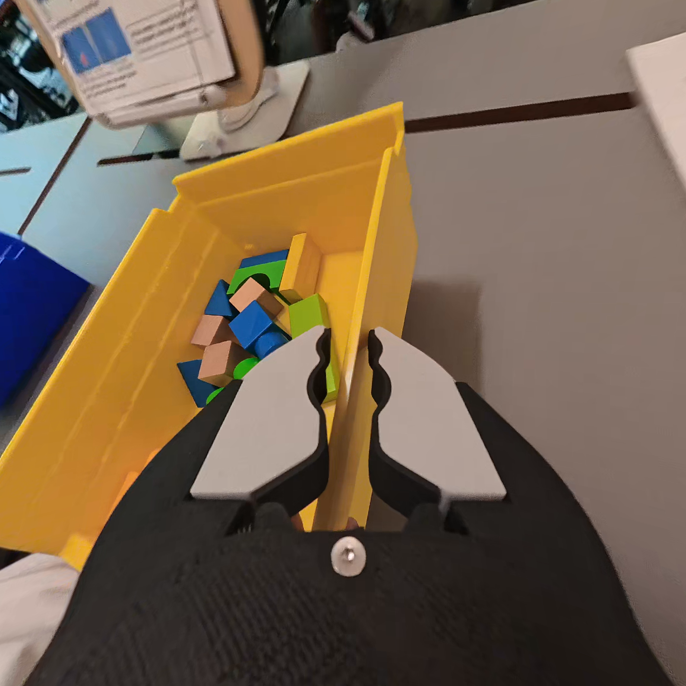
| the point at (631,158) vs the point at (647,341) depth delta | 4 cm. |
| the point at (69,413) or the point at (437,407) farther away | The point at (69,413). |
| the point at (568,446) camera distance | 20 cm. |
